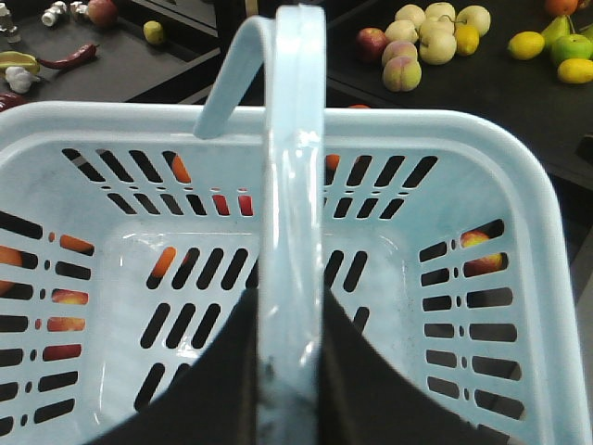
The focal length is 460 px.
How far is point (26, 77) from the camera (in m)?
1.037
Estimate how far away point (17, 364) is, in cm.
25.2
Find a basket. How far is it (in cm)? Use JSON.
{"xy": [151, 249], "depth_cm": 34.3}
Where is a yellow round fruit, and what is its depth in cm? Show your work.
Location: (528, 44)
Edge pixels: (508, 45), (544, 45)
Span in pixels = 544 - 508 = 36 px
Physical span ≈ 7.9 cm
Distance = focal length × physical span / span in pixels = 460 × 7.9 / 36 = 100.9 cm
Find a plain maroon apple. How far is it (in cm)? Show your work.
Location: (372, 41)
Edge pixels: (356, 38), (383, 51)
Span in pixels = √((383 - 356)² + (51 - 38)²) = 30 px
Physical span ≈ 6.8 cm
Distance = focal length × physical span / span in pixels = 460 × 6.8 / 30 = 104.3 cm
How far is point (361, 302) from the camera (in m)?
0.331
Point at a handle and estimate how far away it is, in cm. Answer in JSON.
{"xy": [289, 44], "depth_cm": 10.7}
